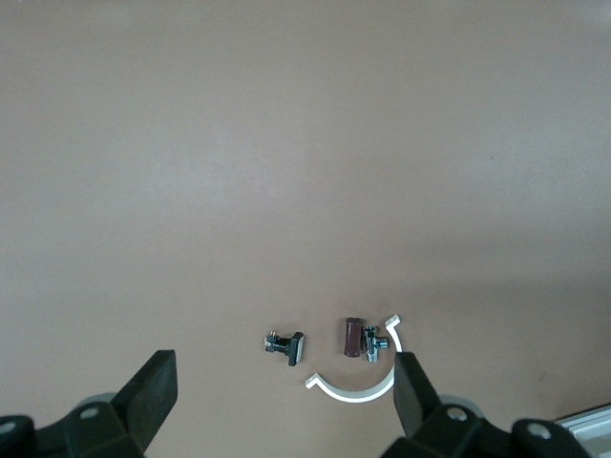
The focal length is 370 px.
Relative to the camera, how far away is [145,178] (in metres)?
0.648

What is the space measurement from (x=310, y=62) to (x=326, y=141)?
13.2cm

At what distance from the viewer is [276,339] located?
2.125ft

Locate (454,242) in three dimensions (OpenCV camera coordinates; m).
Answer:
(0.245, 0.016, 0.618)

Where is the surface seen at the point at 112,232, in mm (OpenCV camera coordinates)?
(-352, -1, 660)

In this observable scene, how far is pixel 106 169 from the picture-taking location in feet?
2.137

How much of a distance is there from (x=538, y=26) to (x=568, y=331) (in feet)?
1.642

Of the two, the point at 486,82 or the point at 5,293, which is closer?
the point at 486,82

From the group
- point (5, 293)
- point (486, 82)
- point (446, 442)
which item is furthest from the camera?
point (5, 293)

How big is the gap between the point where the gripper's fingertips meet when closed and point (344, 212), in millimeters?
479

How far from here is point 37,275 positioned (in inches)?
26.69

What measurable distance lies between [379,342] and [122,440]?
1.899ft

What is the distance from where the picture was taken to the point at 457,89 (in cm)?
59.7

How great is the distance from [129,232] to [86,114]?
0.219 m

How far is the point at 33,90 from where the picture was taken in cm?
64.8

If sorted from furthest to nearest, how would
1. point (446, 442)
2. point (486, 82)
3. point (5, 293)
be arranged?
point (5, 293)
point (486, 82)
point (446, 442)

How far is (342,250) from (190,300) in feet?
0.935

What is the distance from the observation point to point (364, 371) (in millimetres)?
649

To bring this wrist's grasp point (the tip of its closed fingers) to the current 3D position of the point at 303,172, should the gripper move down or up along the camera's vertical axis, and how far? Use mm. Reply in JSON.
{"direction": "up", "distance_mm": 165}

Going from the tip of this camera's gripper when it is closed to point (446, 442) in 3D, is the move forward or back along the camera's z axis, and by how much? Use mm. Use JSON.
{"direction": "back", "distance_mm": 71}

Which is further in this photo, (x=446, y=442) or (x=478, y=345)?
(x=478, y=345)

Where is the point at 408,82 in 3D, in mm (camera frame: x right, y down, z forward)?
(163, -246, 602)

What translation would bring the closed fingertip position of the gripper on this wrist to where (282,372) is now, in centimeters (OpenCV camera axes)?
(-3.7, 18.7, 49.6)

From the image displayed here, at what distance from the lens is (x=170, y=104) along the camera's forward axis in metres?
0.633

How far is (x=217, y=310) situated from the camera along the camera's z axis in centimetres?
65.9

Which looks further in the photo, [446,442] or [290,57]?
[290,57]

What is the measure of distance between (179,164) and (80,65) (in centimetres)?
24.4
